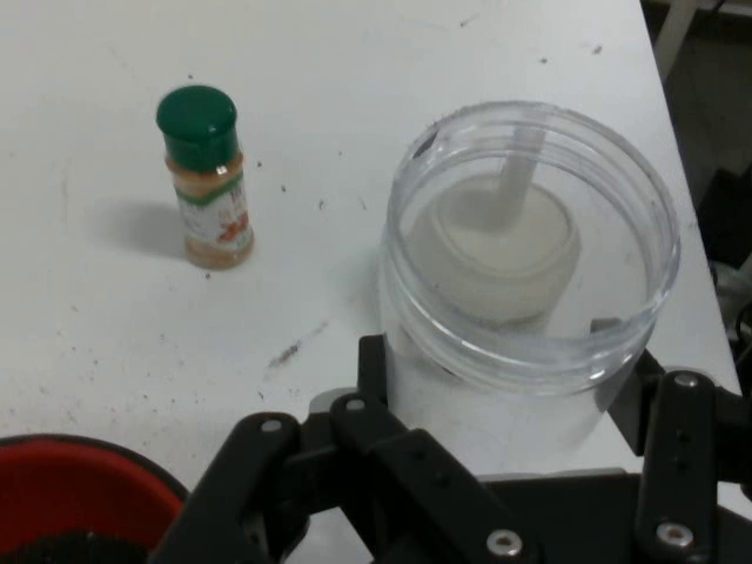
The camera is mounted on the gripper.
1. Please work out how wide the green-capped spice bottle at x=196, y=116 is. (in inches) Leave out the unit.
1.3
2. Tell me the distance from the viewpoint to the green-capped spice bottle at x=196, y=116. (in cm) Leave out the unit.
32.4
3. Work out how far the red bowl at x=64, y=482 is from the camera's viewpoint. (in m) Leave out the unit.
0.274
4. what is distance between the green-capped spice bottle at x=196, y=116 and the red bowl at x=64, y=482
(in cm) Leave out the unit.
16.4
